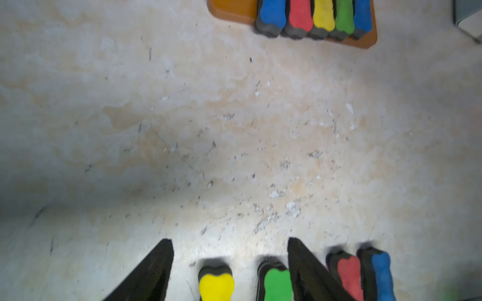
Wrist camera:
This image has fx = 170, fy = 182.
If the end effector should aim straight at the yellow eraser at (217, 285), what in-plane move is needed?
Answer:
left: 1.7 centimetres, then down: 10.7 centimetres
Along the approach axis only, how far from the fingertips to the yellow eraser at (217, 285)?
Answer:
3.5 centimetres
